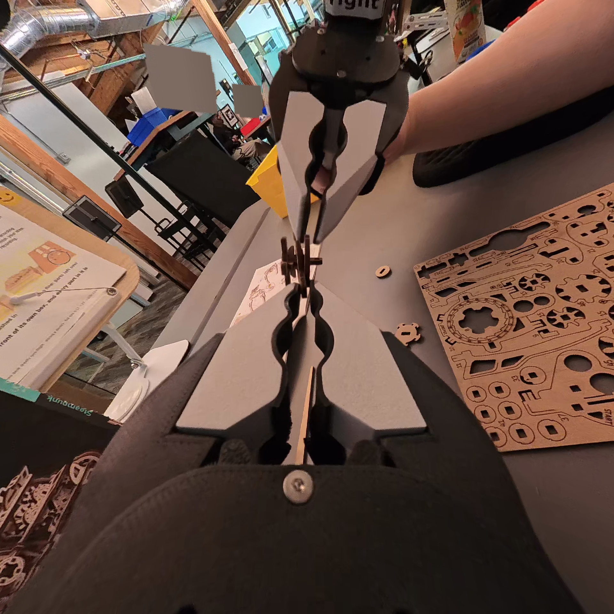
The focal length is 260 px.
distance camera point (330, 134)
19.6 cm
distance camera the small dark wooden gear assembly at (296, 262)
14.5 cm
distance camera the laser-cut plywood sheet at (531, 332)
16.1 cm
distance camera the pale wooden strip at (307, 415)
21.3 cm
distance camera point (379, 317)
24.0 cm
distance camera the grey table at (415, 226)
29.4 cm
